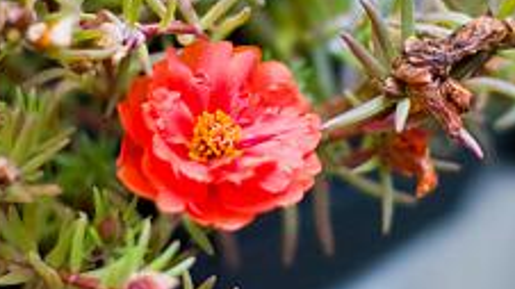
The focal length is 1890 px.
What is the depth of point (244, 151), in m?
0.432
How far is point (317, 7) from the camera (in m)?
0.532
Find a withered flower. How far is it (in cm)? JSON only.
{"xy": [452, 64], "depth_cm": 42.7}
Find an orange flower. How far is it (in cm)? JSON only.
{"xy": [217, 135], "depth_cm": 43.4}
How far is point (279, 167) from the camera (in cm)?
42.5
